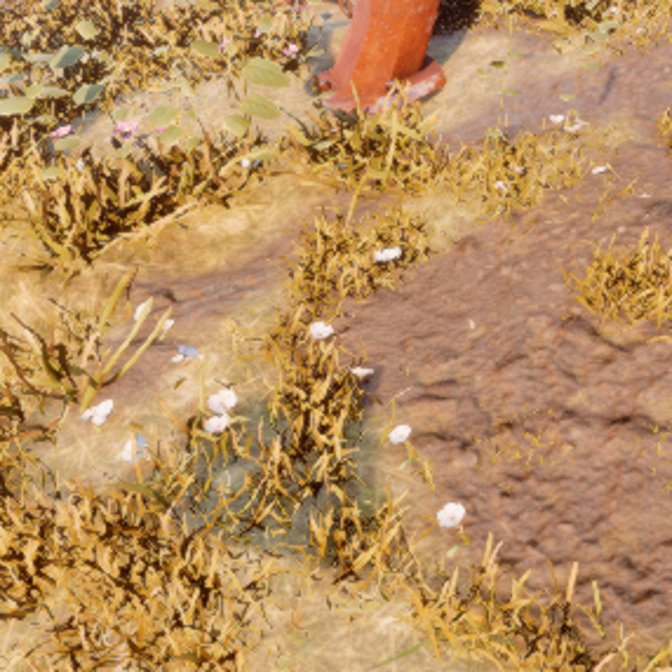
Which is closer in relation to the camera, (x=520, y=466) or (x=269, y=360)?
(x=520, y=466)

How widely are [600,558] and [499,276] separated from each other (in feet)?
11.8

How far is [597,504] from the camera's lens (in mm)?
5560

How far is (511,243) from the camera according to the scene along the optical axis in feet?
27.5

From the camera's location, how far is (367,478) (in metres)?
6.04

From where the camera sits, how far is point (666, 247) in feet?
24.9

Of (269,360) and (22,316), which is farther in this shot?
(22,316)

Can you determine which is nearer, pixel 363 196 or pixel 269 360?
pixel 269 360

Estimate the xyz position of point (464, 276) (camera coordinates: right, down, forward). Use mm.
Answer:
(1450, -678, 8188)

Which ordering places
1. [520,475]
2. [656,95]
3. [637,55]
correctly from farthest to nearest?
[637,55]
[656,95]
[520,475]

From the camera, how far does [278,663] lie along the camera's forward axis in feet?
16.2

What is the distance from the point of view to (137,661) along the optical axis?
17.6ft

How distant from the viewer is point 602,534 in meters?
5.35

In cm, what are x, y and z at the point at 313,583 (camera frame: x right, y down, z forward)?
(-11, 167, 532)

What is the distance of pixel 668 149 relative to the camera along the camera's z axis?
933cm

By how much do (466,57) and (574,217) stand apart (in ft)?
22.9

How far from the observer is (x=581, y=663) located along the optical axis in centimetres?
438

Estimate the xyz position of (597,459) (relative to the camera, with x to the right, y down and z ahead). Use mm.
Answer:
(2108, 975, 5848)

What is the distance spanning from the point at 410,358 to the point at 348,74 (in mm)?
7645

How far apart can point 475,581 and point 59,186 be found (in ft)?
24.5

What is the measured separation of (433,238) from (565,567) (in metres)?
4.55

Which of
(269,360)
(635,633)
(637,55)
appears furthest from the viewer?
(637,55)

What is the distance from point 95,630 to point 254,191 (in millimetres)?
6975
